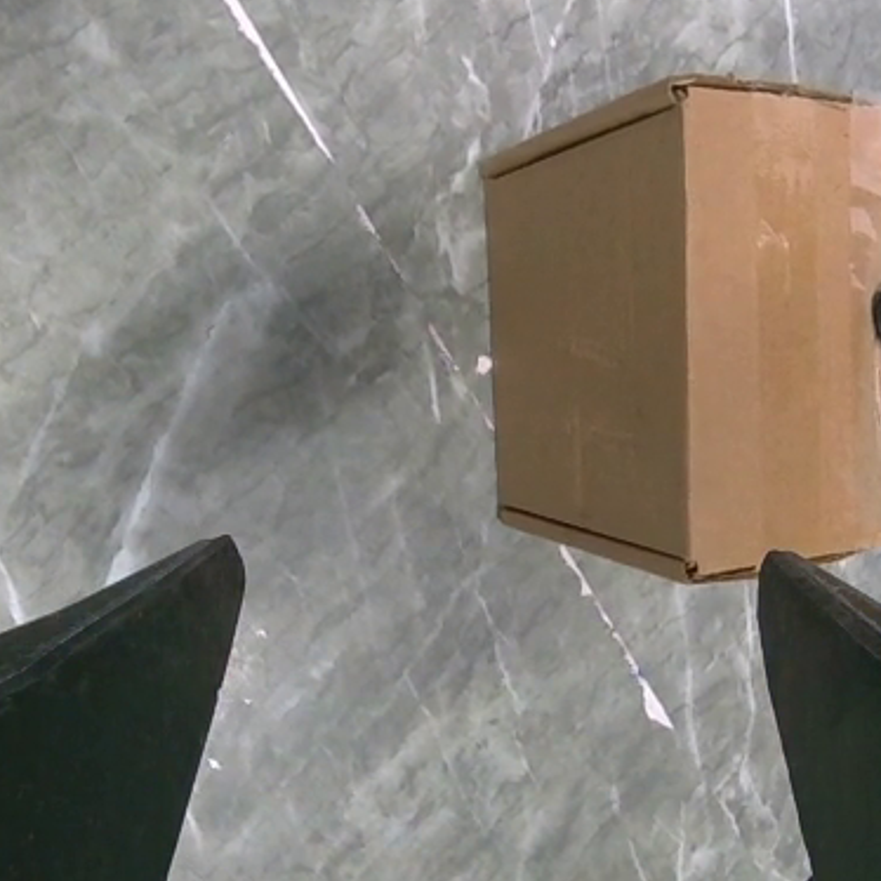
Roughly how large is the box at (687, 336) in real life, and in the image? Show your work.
True span ~ 11.0 cm
Endpoints: (687, 76), (687, 580)
Span in pixels = 580 - 76 = 504 px
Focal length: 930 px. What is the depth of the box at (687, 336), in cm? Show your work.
Depth = focal length * true span / span in pixels = 930 * 11.0 / 504 = 20.3 cm
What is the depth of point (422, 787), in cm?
29.6
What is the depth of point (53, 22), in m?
0.230
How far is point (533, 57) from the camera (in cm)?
28.9
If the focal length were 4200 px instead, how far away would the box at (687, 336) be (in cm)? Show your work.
Depth = focal length * true span / span in pixels = 4200 * 11.0 / 504 = 91.7 cm
